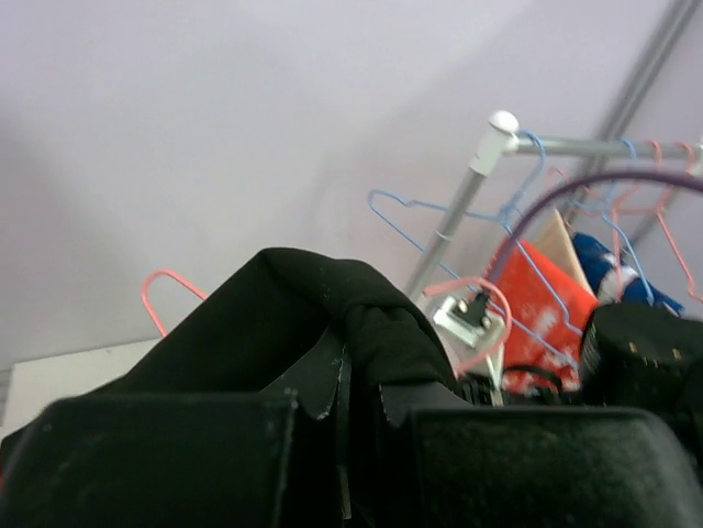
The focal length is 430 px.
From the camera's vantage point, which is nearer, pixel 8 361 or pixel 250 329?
pixel 250 329

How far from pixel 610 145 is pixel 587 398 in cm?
38.4

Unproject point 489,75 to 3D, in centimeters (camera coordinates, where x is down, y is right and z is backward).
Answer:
(-31.0, 21.7, -69.8)

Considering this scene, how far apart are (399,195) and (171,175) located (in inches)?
15.18

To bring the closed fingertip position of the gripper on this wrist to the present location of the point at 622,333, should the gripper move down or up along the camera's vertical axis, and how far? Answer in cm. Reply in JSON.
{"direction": "down", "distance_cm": 2.2}

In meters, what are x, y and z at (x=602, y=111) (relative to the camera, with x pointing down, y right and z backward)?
(-0.311, 0.499, -0.863)

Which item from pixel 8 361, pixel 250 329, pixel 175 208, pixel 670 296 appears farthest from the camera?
pixel 670 296

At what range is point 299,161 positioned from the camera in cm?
65.7

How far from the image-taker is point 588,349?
0.27 m

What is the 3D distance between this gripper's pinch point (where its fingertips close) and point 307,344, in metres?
0.02

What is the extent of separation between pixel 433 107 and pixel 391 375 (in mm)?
675

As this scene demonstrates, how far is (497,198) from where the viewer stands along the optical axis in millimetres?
900

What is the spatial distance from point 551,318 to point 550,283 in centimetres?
5.6

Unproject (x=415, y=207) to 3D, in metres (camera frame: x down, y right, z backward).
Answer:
(-0.109, 0.112, -0.821)

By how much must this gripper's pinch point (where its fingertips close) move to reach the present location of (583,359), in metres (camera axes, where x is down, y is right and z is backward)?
(0.042, 0.147, -0.128)

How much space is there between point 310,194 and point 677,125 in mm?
702

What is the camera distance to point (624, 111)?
857mm

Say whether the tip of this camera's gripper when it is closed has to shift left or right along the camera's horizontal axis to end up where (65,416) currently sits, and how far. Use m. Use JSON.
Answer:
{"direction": "left", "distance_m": 0.025}

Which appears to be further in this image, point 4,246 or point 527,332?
point 527,332

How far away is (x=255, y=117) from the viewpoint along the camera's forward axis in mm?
587

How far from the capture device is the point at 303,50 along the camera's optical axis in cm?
55.7

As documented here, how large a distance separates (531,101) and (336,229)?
1.376 feet

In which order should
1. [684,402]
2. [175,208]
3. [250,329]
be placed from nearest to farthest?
[250,329] < [684,402] < [175,208]

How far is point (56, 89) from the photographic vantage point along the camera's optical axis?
476 mm

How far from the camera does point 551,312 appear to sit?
25.85 inches

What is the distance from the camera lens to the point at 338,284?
137mm

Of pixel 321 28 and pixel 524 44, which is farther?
pixel 524 44
